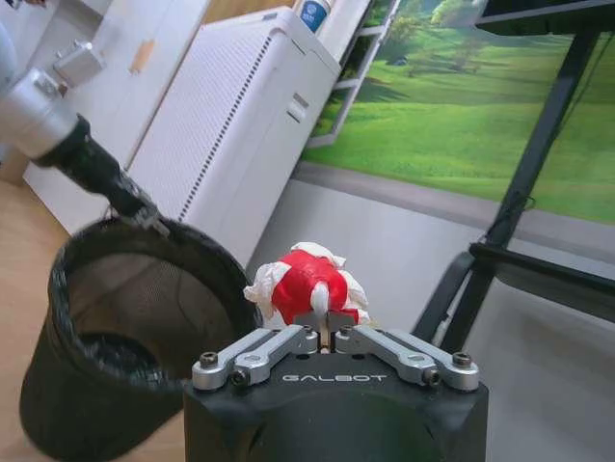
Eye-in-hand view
Is the spot at x=550, y=189 more in the foreground than the spot at x=449, y=116? Answer yes or no.
=> Yes
Can you tell how far the spot at x=408, y=283 is from the camera? No need to be exact.
=> Its depth is about 110 cm.
Is the spot at x=525, y=355 more remote from the camera than the spot at x=78, y=20? Answer yes or no.
=> No
what is distance of the spot at x=168, y=131 to the camera
No need to be exact.
=> Roughly 131 cm.
Say the depth of the spot at x=296, y=155. No need to be exact.
=> About 125 cm.
how far away is the spot at x=550, y=189 from the spot at x=408, y=283
No need to be exact.
=> It comes to 43 cm.
Any idea how far the spot at x=168, y=131 is from the spot at x=449, y=116? No need to be exact.
=> It's about 94 cm.
